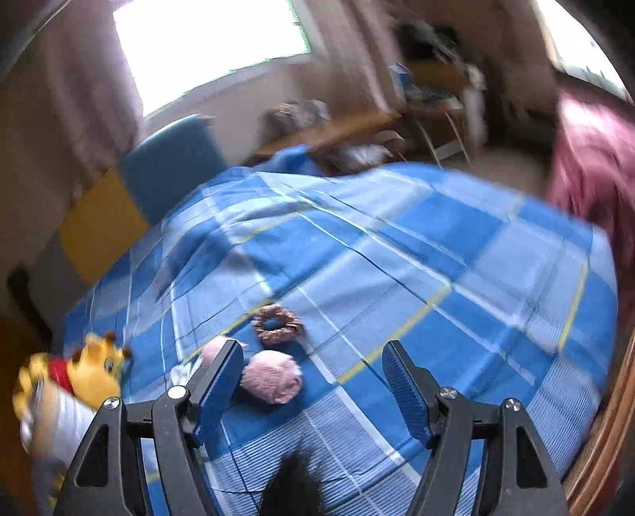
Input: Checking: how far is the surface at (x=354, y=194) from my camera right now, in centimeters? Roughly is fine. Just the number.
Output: 45
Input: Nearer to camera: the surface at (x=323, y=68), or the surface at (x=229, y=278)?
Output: surface at (x=229, y=278)
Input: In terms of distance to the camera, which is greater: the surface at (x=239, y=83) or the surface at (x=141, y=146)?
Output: surface at (x=239, y=83)
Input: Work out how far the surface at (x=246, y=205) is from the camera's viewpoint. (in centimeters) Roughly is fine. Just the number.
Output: 50
